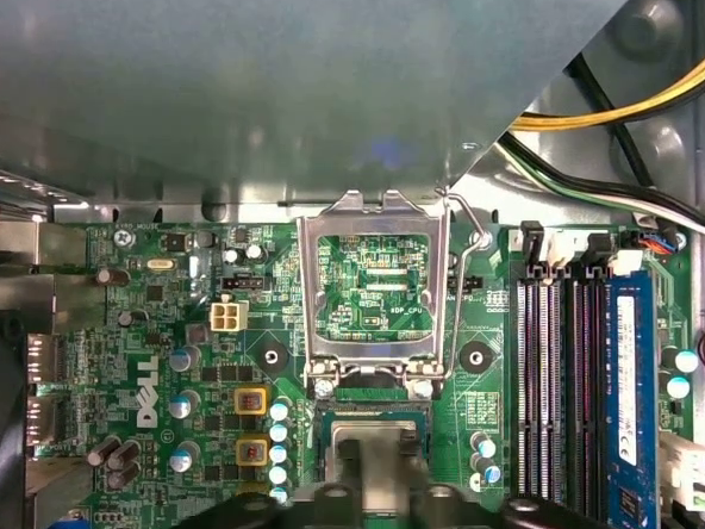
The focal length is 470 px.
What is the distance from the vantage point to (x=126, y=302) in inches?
6.93

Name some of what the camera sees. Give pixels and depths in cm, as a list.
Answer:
- dark square socket (382, 404): 17.1 cm

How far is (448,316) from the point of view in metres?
0.174

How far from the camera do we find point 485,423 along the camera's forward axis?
6.79 inches

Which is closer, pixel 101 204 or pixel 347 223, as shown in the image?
pixel 347 223

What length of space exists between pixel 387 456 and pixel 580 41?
5.27 inches

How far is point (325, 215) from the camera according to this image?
15.0 cm

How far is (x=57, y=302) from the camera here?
0.147 metres

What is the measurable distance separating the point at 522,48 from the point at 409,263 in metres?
0.115

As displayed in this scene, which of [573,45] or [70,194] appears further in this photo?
[70,194]

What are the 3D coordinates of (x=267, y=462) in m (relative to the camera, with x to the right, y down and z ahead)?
(-0.031, 0.071, 0.167)

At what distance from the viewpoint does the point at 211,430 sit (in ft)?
0.567

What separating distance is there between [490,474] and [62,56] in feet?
0.548

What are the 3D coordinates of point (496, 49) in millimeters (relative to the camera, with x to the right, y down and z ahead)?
(20, -29, 65)

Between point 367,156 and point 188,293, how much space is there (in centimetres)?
9.4

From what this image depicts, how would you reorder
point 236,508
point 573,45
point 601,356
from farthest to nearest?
point 601,356, point 236,508, point 573,45

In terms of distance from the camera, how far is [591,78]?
18.5cm

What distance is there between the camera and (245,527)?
80 mm
